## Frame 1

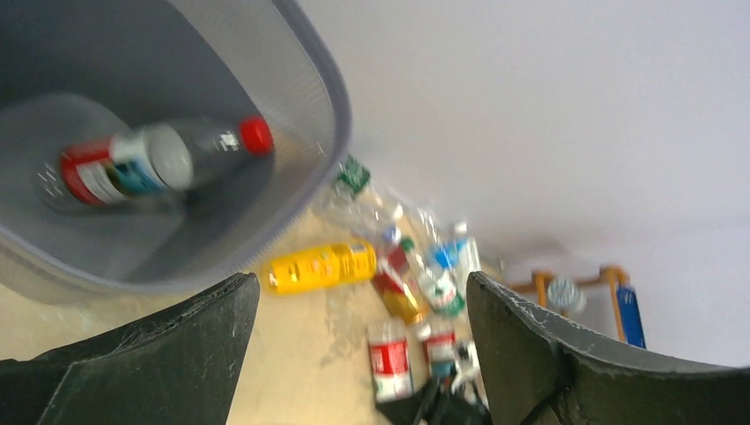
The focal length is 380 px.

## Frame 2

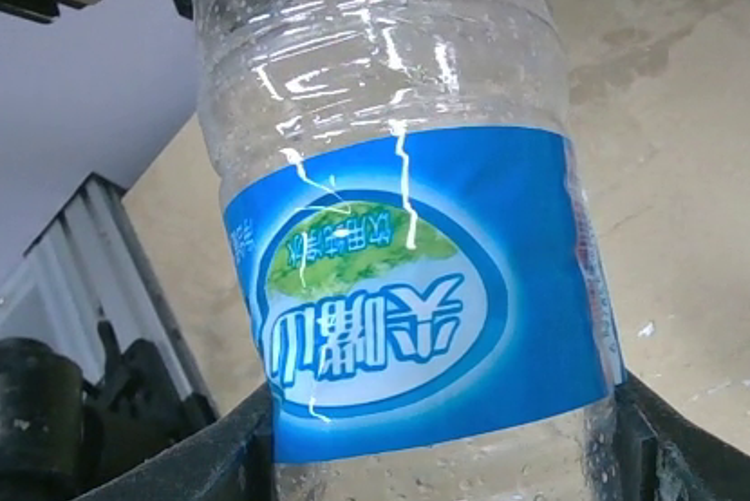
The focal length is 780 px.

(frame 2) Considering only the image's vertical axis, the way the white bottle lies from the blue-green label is up.
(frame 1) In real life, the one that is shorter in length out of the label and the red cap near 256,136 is the red cap.
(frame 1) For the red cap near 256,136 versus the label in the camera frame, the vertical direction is up.
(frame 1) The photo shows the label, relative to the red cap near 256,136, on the right.
